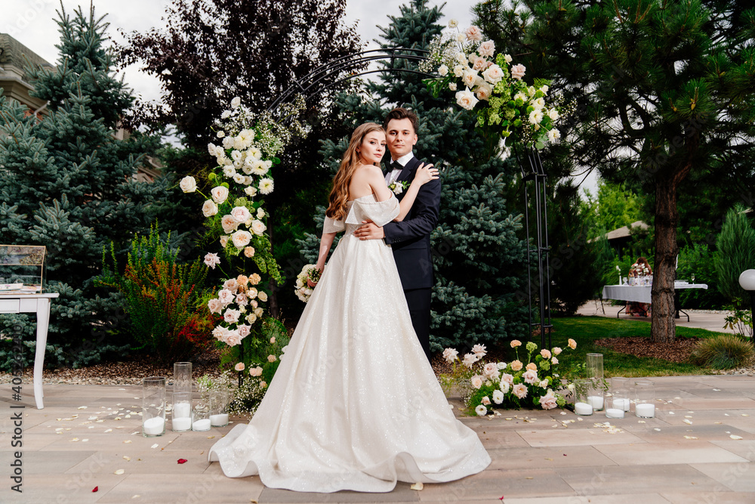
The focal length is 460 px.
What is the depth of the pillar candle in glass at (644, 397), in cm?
356.8
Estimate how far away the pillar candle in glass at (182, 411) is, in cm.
335.5
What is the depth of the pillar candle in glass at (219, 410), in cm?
349.0
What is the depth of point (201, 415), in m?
3.428
